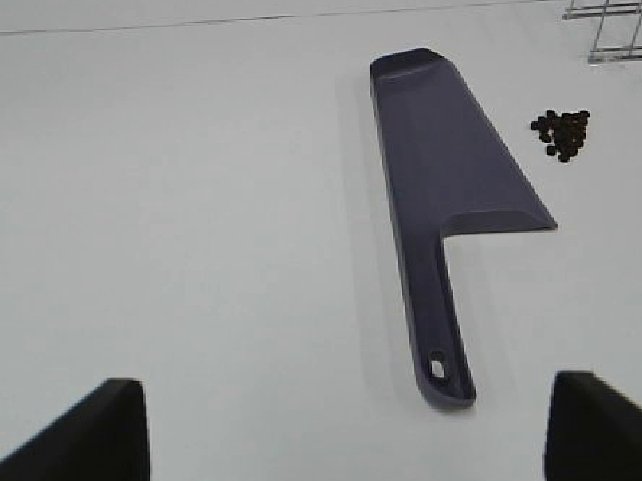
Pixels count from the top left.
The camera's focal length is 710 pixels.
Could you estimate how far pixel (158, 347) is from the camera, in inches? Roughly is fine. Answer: 17 in
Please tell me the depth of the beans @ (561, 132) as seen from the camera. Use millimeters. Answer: 562 mm
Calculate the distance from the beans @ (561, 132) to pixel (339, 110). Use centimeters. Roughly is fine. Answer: 18 cm
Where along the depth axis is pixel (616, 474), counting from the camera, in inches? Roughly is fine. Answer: 4 in
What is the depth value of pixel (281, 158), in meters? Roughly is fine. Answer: 0.55 m
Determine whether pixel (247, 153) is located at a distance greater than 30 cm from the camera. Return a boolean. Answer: True
